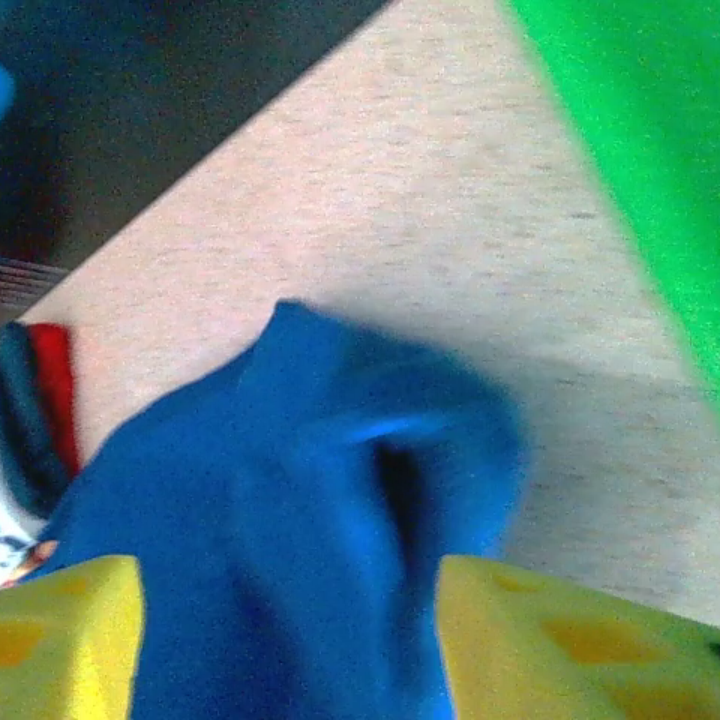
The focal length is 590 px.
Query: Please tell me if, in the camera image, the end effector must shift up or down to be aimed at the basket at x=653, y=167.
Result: That's a move up.
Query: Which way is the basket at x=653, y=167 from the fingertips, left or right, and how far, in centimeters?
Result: 9.0 cm right, roughly.
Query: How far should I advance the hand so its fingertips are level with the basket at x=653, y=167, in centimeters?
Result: 8.2 cm.
